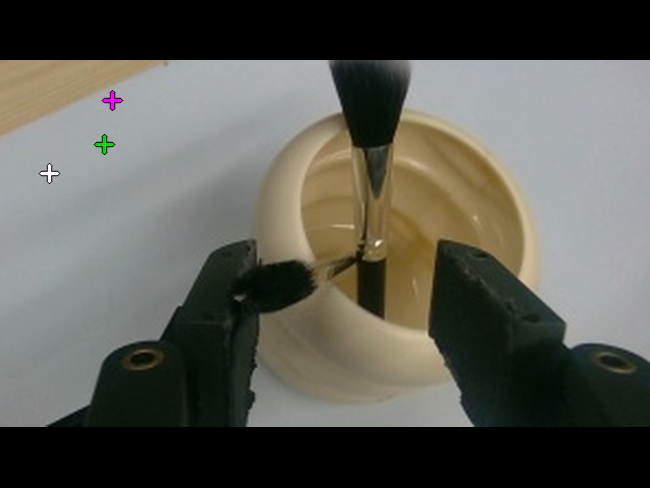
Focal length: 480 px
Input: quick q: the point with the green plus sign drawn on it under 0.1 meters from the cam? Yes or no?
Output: No.
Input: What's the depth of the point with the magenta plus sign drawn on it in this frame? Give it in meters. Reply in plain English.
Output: In camera coordinates, the point with the magenta plus sign drawn on it has a depth of 0.262 meters.
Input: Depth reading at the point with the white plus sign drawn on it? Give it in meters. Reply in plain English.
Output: The point with the white plus sign drawn on it lies at roughly 0.238 meters from the camera.
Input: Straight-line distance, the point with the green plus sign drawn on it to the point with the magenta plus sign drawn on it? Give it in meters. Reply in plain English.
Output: The real-world distance between the point with the green plus sign drawn on it and the point with the magenta plus sign drawn on it is approximately 0.030 meters.
